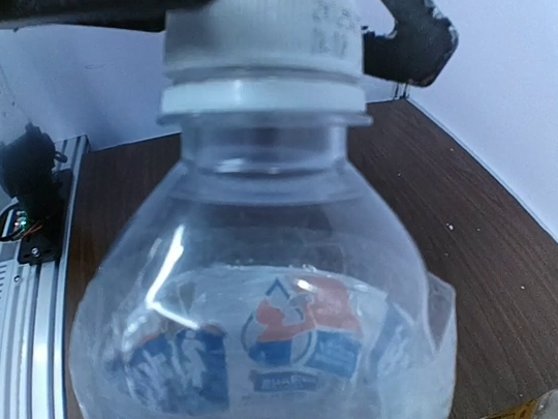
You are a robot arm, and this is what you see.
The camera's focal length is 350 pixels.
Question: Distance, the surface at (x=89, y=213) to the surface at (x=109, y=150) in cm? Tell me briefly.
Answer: About 16.5cm.

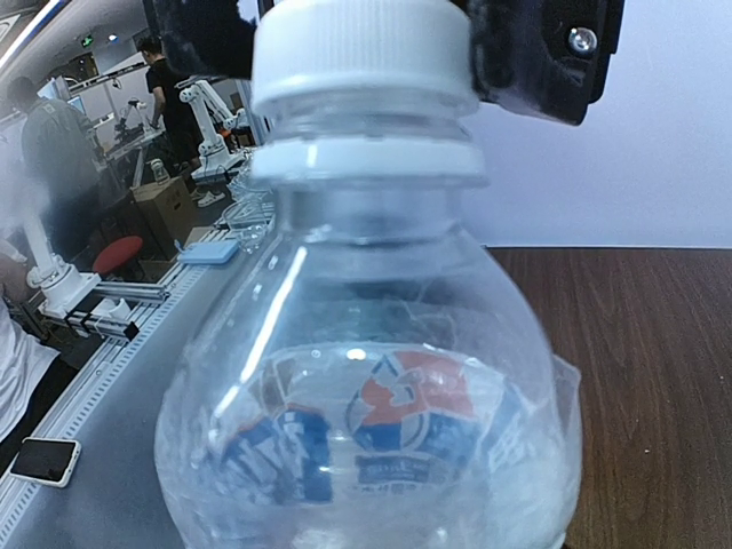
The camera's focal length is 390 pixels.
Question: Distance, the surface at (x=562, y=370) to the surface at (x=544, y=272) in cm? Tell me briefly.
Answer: About 19.0cm.

